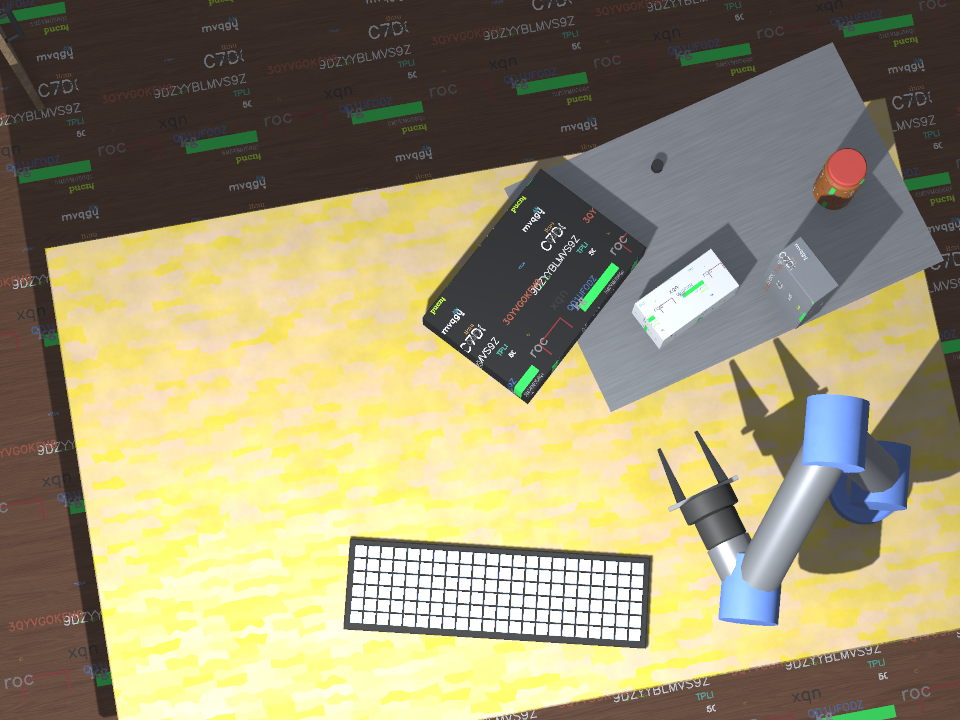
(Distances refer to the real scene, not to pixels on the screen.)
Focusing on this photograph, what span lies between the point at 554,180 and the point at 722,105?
0.293 metres

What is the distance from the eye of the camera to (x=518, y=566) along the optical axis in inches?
128.92

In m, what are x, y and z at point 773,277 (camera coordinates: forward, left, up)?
(3.283, -0.423, 0.119)

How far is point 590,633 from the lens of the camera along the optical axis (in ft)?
10.687

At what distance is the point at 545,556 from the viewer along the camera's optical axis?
3281 mm

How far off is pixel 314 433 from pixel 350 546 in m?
0.176

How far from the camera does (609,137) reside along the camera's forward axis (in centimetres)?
432.9

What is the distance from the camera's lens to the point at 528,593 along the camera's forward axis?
326.7 centimetres

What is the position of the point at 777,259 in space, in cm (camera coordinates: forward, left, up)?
(320.4, -41.8, 14.1)

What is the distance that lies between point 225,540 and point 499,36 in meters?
1.443

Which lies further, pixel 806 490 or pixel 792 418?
pixel 792 418

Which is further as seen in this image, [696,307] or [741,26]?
[741,26]

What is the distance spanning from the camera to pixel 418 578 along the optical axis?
3273mm

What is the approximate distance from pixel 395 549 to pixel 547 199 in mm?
557

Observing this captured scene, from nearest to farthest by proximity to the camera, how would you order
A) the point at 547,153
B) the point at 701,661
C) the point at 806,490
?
the point at 806,490 → the point at 701,661 → the point at 547,153

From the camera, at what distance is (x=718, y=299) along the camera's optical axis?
3.298 meters

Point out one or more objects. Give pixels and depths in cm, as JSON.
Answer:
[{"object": "jar", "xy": [840, 178], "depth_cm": 326.1}]

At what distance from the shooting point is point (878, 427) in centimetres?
333.4
